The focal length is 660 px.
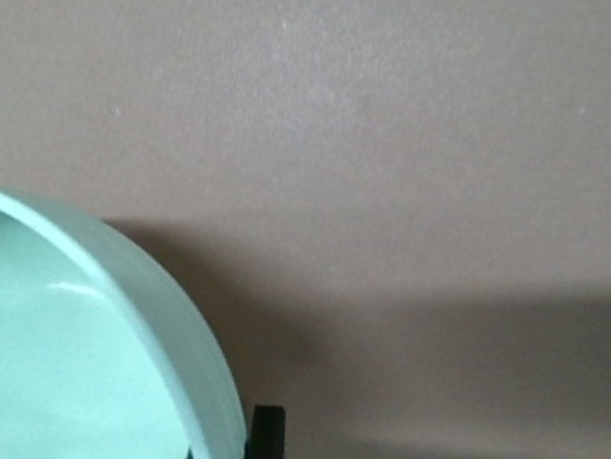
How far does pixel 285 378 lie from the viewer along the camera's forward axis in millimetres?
180

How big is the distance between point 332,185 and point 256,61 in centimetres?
4.0

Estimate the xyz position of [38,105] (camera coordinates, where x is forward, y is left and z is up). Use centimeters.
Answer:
(19.3, 8.0, 3.7)

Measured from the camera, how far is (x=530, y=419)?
0.544ft

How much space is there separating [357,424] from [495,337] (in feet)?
0.140

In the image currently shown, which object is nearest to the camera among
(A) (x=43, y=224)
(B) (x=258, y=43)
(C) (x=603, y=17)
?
(A) (x=43, y=224)

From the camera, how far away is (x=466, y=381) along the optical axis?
0.554 feet

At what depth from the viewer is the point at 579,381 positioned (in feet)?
0.533

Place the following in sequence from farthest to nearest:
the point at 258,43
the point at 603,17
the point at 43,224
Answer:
1. the point at 258,43
2. the point at 603,17
3. the point at 43,224

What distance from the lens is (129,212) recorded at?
0.188 meters

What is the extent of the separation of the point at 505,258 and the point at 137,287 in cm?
9.0

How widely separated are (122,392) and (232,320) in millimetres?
36

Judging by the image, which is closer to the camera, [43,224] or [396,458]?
[43,224]

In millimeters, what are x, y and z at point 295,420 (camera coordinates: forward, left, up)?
(180, 3, -52)

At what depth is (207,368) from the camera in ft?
0.446

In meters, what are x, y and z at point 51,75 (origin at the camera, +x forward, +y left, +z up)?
(0.192, 0.076, 0.046)

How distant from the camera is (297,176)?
0.176m

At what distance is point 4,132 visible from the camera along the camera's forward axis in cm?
19.7

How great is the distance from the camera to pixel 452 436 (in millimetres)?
171

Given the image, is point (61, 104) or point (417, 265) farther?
point (61, 104)

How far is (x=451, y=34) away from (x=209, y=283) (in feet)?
0.304

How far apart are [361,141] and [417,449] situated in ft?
0.268
